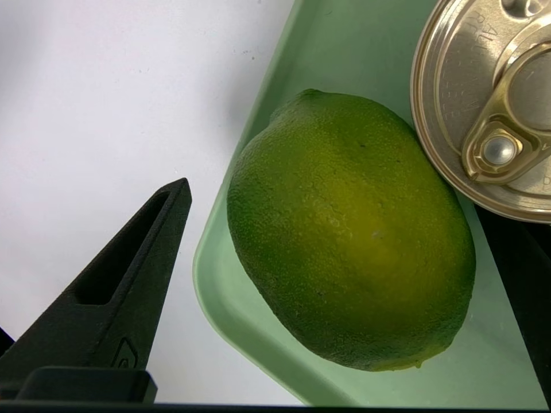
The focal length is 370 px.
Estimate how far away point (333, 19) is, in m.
0.130
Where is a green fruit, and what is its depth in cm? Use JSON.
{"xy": [350, 230], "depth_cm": 7.7}
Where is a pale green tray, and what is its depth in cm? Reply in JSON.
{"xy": [348, 38], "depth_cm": 13.0}
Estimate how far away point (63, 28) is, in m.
0.187
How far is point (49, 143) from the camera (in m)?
0.214
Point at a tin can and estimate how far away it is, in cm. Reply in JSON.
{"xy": [537, 78], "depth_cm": 8.3}
